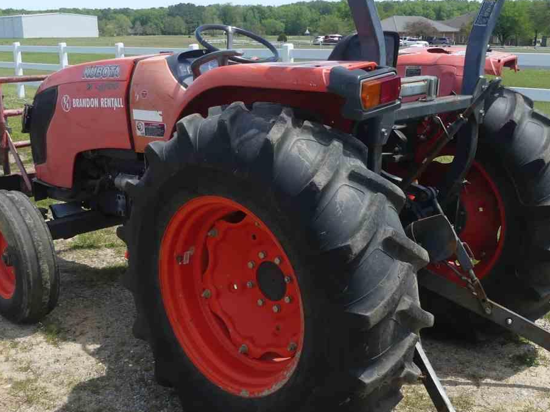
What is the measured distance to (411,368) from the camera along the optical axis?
2.52 meters

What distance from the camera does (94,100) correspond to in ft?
14.1

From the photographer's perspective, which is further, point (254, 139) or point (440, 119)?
point (440, 119)

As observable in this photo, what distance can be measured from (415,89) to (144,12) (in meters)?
78.1

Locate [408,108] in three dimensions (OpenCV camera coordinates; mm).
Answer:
(512, -376, 2939)

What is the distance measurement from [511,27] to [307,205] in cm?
8143

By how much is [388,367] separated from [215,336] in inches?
36.7

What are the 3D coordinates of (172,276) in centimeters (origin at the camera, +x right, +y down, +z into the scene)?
(-41, 29, 311)

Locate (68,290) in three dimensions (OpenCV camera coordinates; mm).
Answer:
(-1273, 523, 4767)

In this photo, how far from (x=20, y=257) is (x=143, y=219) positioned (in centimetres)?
128

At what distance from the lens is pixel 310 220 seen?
2.42 m

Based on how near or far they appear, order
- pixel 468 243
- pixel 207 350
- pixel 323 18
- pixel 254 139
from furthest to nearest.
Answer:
pixel 323 18 → pixel 468 243 → pixel 207 350 → pixel 254 139

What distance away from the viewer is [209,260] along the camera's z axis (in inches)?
124

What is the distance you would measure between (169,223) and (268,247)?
1.29ft

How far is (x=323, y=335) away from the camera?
8.05 ft

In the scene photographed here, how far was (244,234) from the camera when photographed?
3039 mm

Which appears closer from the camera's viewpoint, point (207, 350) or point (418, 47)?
point (207, 350)

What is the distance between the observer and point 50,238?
4.10 meters

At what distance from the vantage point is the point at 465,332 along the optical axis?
386 cm

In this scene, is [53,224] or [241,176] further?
[53,224]

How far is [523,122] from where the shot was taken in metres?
3.56

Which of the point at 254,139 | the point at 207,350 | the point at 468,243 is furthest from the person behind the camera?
the point at 468,243

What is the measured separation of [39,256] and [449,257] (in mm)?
2112
